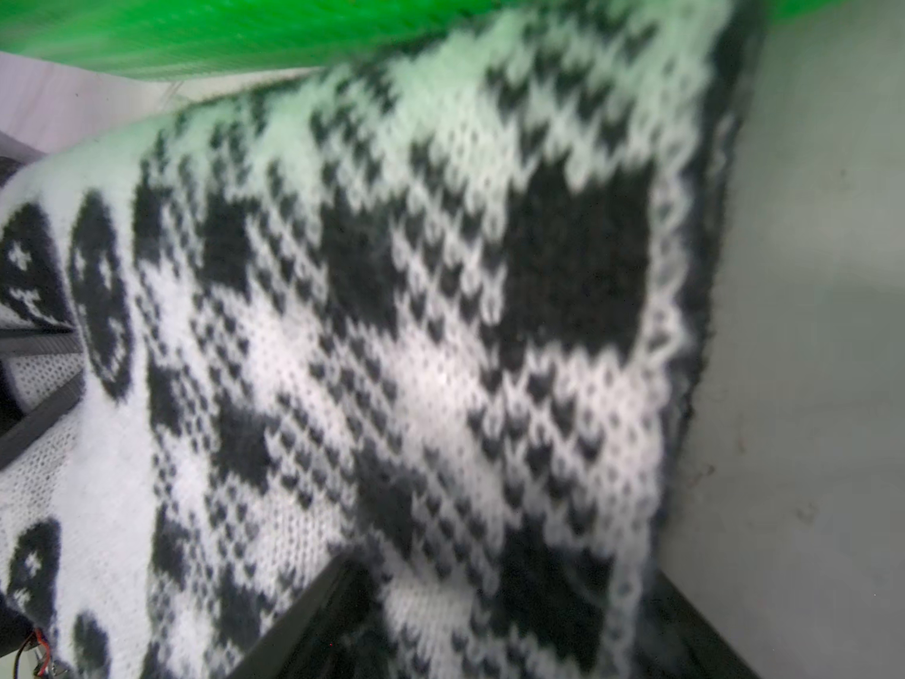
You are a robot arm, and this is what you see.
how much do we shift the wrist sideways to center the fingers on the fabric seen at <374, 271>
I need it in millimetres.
20 millimeters left.

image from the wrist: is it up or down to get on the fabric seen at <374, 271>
Up.

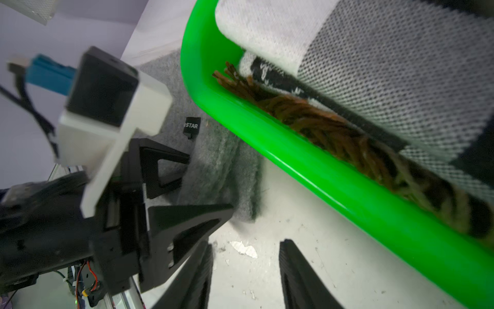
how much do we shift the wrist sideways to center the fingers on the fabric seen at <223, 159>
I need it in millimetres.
24 millimeters left.

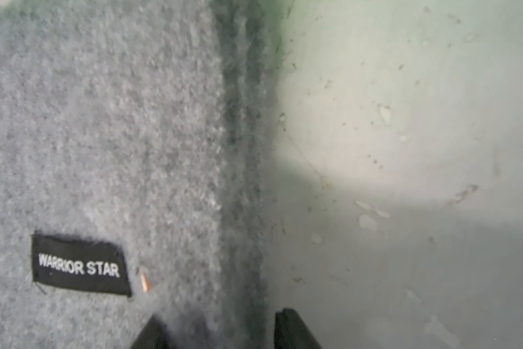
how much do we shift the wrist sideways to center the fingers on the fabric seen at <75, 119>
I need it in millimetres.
55 millimeters left.

